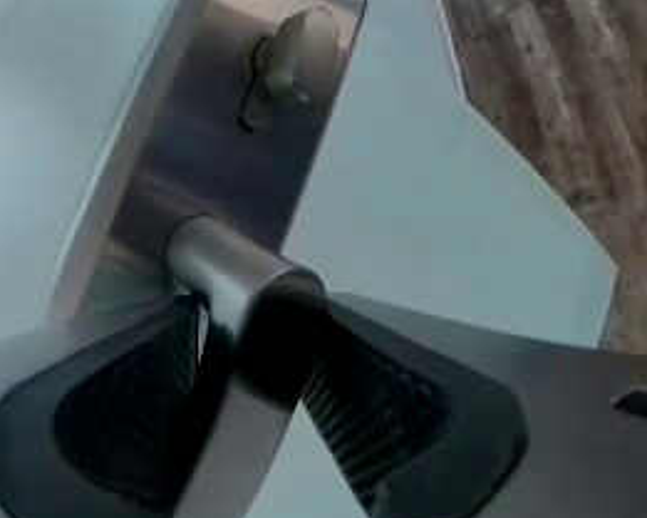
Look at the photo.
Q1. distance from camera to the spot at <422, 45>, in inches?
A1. Somewhere near 41.2 inches.

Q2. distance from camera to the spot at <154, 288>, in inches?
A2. The spot at <154, 288> sits about 4.2 inches away.

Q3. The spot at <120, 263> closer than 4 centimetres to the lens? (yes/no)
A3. No

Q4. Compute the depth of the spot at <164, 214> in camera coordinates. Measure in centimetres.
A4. About 10.2 centimetres.

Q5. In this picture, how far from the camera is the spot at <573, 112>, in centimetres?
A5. Close to 94.4 centimetres.

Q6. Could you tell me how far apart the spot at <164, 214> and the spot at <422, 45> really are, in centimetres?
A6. Around 119.4 centimetres.

